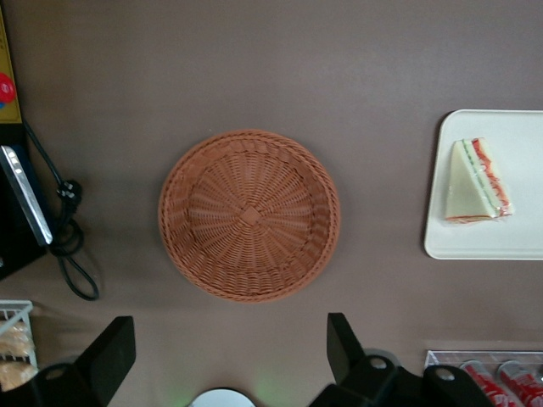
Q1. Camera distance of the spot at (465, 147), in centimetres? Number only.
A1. 56.0

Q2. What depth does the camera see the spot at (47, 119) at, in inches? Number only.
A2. 21.5

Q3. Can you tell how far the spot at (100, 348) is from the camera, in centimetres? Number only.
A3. 11.5

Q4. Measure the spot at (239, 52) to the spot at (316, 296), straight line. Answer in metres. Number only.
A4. 0.454

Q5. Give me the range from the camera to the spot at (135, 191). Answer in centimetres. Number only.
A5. 57.8

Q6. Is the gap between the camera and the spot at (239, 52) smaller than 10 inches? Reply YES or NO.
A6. NO

